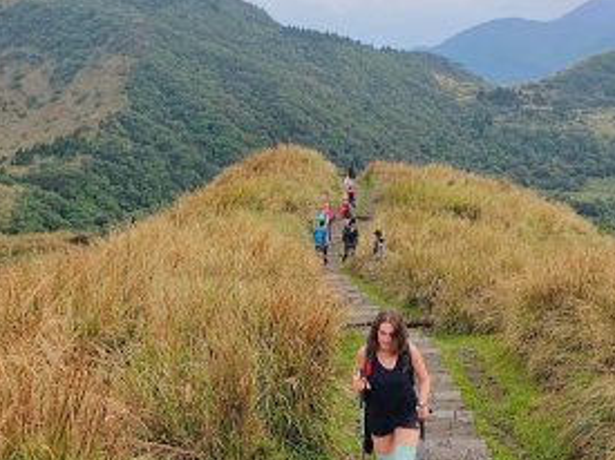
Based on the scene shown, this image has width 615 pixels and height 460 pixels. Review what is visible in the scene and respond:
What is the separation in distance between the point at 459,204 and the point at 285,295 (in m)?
14.5

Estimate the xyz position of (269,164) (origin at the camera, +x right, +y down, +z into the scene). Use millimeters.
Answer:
(-1251, -2222, 25977)

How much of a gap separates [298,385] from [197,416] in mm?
1034

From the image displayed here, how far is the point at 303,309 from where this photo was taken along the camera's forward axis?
7010mm

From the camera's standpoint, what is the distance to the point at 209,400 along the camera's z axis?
19.1 ft

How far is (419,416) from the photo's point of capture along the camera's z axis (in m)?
5.59

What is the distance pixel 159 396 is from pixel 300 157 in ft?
72.9

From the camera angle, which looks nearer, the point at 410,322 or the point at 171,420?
the point at 171,420

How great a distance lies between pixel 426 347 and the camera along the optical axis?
35.7ft

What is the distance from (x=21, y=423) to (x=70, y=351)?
1.83m

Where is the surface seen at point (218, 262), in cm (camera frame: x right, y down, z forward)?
(-114, 41, 1012)

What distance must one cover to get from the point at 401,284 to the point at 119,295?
744 centimetres

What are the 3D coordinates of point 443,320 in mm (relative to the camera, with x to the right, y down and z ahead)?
(2131, 1399, 12094)

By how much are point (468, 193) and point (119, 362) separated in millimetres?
17225

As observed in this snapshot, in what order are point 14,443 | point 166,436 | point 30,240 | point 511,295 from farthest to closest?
point 30,240, point 511,295, point 166,436, point 14,443

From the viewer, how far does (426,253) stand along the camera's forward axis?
1412 cm

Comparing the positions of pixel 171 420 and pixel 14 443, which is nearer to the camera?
pixel 14 443

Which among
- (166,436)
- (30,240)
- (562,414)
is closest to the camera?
(166,436)

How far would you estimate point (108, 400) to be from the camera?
4554 mm

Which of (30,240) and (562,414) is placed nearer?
(562,414)

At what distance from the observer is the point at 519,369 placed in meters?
9.37

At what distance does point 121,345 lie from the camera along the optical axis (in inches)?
269

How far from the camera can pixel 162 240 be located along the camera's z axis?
1173 centimetres
